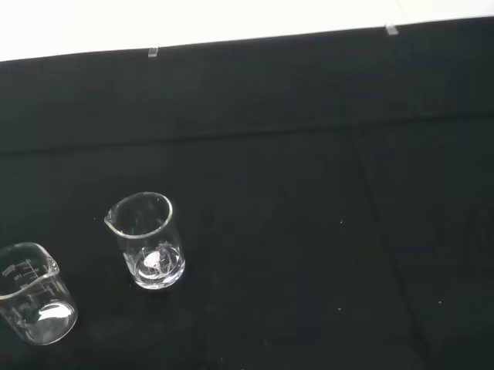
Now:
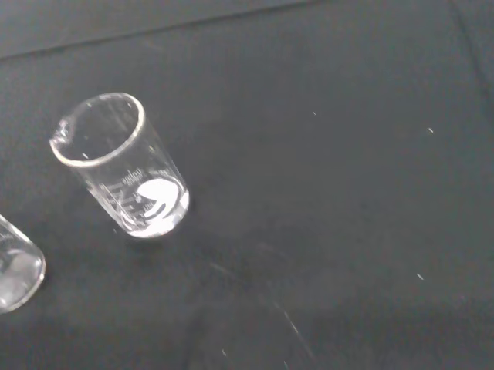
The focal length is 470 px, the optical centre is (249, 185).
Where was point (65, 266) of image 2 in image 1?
[93, 311]
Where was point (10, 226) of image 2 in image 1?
[60, 280]
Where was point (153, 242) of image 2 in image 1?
[161, 292]
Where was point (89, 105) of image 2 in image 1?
[126, 196]
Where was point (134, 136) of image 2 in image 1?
[166, 218]
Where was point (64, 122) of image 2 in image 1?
[110, 207]
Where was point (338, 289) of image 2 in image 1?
[292, 317]
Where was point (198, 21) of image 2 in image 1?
[173, 133]
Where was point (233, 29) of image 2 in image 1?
[201, 141]
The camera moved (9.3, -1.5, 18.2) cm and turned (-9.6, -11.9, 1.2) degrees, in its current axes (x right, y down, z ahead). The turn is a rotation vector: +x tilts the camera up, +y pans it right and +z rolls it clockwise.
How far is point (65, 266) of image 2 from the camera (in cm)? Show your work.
In image 1: (93, 311)
Lens distortion: small
With the camera's turn undone = (93, 311) rotated by (9.6, 11.9, -1.2) degrees = (201, 228)
Disparity in x = 201 − 65 = 136 px
Pixels from centre = 201 − 249 = -48 px
Depth = (focal length × move right − pixels from centre × move ahead) / disparity = (470 × 9.3 − (-48) × 18.2) / 136 = (4371 − (-873.6)) / 136 = 5244.6 / 136 = 38.6 cm
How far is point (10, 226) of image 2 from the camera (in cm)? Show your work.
In image 1: (60, 280)
Lens distortion: small
With the camera's turn undone = (60, 280) rotated by (9.6, 11.9, -1.2) degrees = (170, 199)
Disparity in x = 170 − 10 = 160 px
Pixels from centre = 170 − 249 = -79 px
Depth = (focal length × move right − pixels from centre × move ahead) / disparity = (470 × 9.3 − (-79) × 18.2) / 160 = (4371 − (-1437.8)) / 160 = 5808.8 / 160 = 36.3 cm
